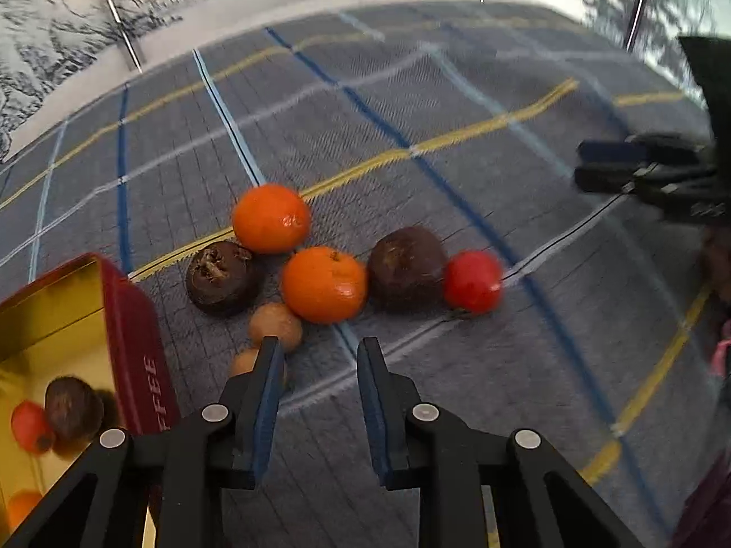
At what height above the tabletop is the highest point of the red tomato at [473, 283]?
1.0 inches
